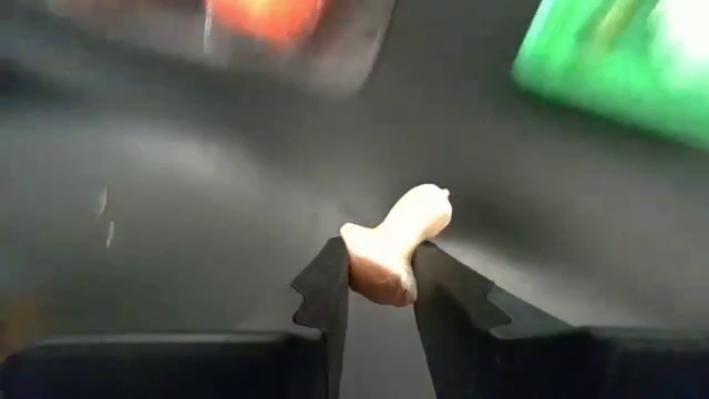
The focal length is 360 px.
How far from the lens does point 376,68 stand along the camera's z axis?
0.239 meters

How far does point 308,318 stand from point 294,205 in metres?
0.204

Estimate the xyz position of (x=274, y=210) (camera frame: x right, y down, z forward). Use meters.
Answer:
(-0.058, 0.008, 0.268)

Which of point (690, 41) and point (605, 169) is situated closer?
point (690, 41)

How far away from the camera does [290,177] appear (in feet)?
0.861

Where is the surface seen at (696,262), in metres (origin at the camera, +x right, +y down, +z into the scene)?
(0.182, 0.033, 0.189)

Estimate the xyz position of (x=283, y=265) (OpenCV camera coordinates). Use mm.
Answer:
(-51, 49, 267)

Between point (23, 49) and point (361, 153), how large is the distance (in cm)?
36.8

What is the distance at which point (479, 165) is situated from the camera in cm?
22.2

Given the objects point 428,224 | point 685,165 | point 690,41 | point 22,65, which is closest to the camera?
point 428,224

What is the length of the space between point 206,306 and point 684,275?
314 millimetres

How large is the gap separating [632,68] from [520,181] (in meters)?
0.076

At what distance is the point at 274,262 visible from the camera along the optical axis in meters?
0.269

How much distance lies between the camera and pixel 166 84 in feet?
0.974

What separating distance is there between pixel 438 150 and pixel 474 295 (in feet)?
0.554

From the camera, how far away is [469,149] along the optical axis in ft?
0.732

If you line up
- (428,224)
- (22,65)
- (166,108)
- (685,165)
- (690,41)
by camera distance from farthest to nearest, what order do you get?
(22,65)
(166,108)
(685,165)
(690,41)
(428,224)

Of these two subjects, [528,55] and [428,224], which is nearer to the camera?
[428,224]

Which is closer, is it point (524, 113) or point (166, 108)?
point (524, 113)

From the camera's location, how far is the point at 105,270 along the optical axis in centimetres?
32.6

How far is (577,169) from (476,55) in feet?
0.291

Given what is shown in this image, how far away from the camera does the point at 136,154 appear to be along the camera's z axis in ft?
1.014

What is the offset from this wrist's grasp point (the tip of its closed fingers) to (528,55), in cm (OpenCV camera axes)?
(7.0, -8.4, 5.5)

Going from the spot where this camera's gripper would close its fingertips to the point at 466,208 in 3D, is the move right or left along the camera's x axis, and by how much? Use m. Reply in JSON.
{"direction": "right", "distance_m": 0.061}

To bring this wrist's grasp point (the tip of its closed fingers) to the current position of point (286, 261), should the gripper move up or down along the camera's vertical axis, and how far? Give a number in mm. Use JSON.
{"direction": "down", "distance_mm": 27}

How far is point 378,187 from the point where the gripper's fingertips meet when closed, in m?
0.136

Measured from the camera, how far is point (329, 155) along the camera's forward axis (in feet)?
0.828
